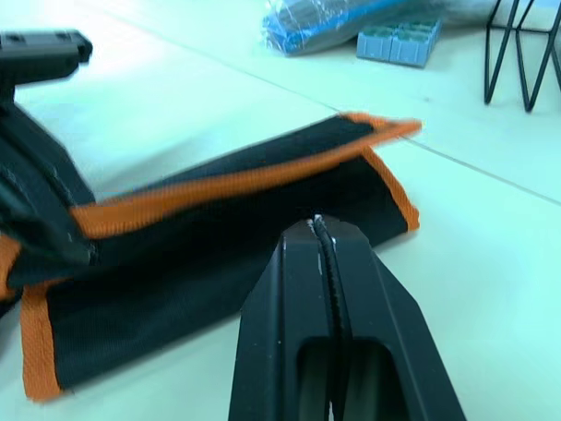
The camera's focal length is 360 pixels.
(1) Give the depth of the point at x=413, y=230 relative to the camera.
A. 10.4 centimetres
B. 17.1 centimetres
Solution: B
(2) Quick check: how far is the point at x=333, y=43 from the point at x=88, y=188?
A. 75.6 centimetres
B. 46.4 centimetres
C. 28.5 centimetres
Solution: C
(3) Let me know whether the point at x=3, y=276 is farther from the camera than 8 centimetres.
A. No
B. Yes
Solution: B
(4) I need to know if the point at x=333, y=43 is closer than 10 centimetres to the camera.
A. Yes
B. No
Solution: B
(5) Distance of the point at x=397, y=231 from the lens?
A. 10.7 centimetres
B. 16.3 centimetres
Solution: B
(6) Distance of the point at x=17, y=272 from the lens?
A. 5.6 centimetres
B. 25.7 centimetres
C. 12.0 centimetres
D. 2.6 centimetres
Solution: C
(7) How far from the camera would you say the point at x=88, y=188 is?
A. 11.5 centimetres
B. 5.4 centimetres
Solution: A
